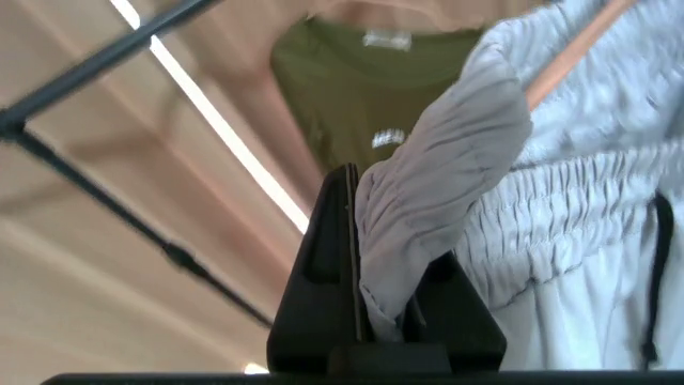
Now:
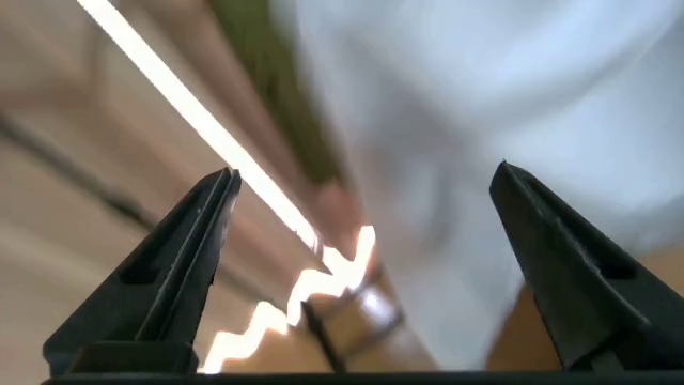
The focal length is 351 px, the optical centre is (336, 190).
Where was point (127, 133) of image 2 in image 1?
[186, 176]
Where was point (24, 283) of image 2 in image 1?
[83, 304]
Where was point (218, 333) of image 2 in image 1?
[248, 361]
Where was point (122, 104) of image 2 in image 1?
[185, 152]
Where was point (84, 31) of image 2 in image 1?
[161, 93]
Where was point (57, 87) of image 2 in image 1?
[132, 137]
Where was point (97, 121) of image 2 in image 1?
[162, 166]
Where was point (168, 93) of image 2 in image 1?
[226, 146]
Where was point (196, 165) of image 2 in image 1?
[244, 206]
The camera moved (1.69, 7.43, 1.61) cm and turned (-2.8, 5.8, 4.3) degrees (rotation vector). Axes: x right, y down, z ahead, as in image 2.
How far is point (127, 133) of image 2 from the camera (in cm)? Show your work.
In image 1: (186, 176)
Lens distortion: small
With the camera's turn undone = (186, 176) rotated by (2.8, -5.8, -4.3) degrees = (140, 171)
Shift in y = 171 - 133 = 38 px
Pixels from centre = 171 - 190 = -19 px
Depth = (focal length * move down - pixels from centre * move ahead) / shift = (351 * 7.43 - (-19) * 1.61) / 38 = (2607.93 - (-30.59)) / 38 = 2638.52 / 38 = 69.4 cm
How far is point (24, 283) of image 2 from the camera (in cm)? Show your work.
In image 1: (83, 304)
Lens distortion: small
With the camera's turn undone = (83, 304) rotated by (2.8, -5.8, -4.3) degrees = (39, 315)
Shift in y = 315 - 283 = 32 px
Pixels from centre = 315 - 190 = 125 px
Depth = (focal length * move down - pixels from centre * move ahead) / shift = (351 * 7.43 - 125 * 1.61) / 32 = (2607.93 - 201.25) / 32 = 2406.68 / 32 = 75.2 cm
